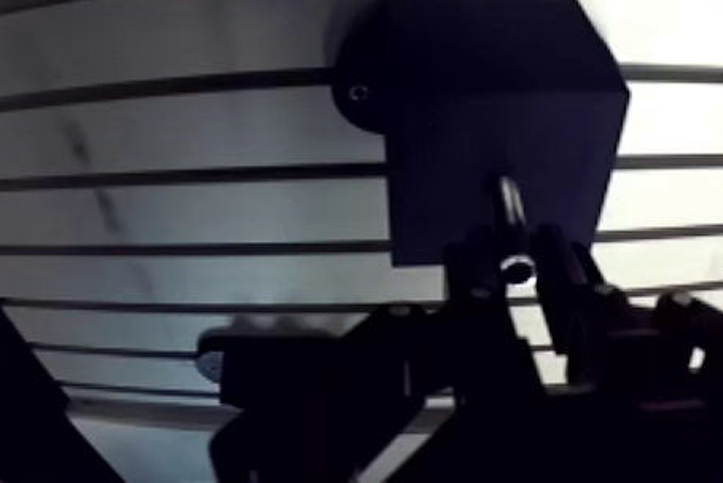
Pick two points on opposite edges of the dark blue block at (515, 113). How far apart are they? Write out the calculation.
Actual size ~ 7.6 cm
Edge pixels: (381, 133), (628, 98)
Size in pixels = sqrt((628 - 381)**2 + (133 - 98)**2) = 249 px
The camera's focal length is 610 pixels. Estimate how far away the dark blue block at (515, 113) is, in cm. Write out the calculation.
Depth = focal length * actual size / size in pixels = 610 * 7.6 / 249 = 18.6 cm
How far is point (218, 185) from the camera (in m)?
0.285
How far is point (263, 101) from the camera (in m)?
0.256
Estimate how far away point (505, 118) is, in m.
0.180
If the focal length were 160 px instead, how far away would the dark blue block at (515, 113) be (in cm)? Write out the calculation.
Depth = focal length * actual size / size in pixels = 160 * 7.6 / 249 = 4.9 cm
